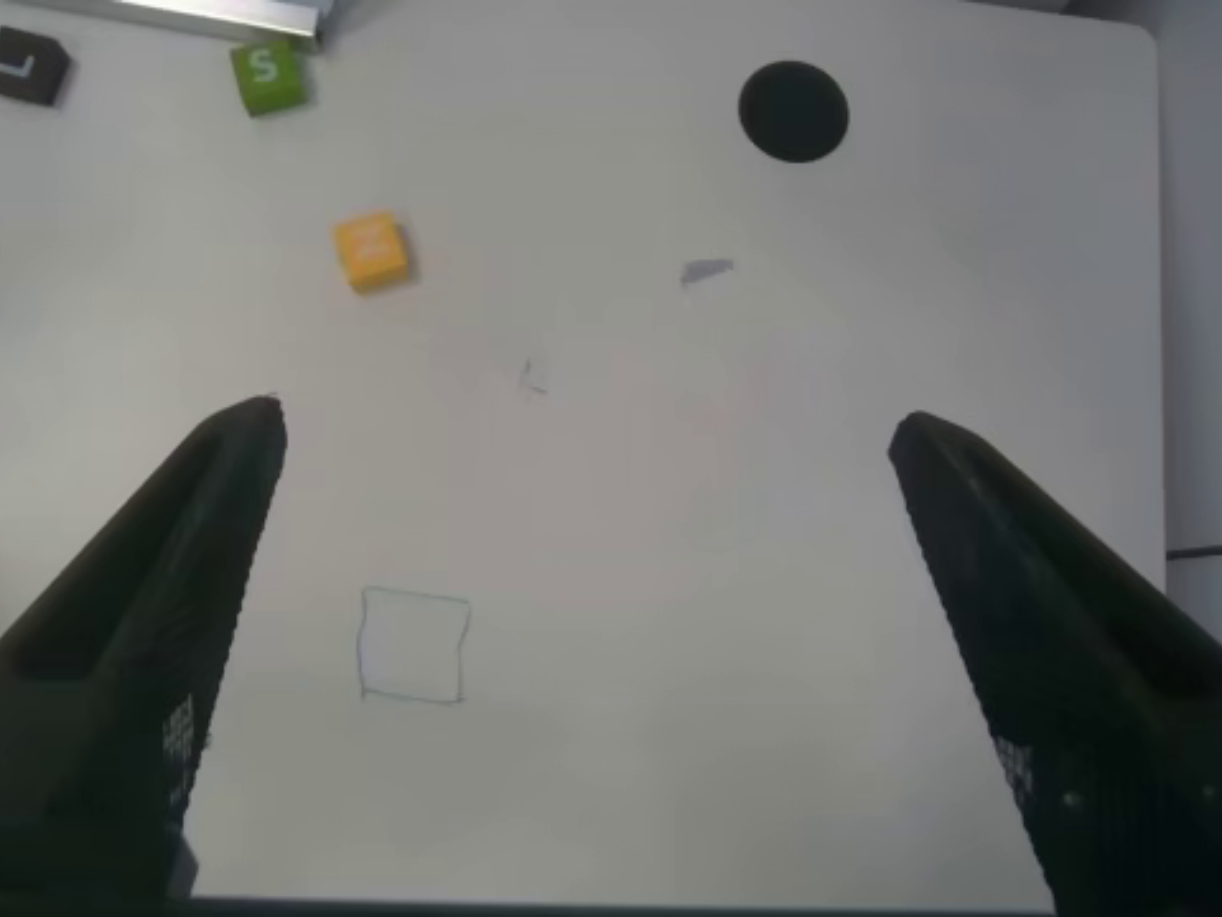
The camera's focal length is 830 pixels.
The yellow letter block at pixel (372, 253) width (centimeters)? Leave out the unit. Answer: 2.9
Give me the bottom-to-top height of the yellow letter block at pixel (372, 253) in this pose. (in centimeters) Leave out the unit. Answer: 1.7
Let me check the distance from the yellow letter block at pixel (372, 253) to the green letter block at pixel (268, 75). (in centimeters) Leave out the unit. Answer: 10.8
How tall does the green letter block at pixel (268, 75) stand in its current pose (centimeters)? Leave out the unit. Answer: 1.8
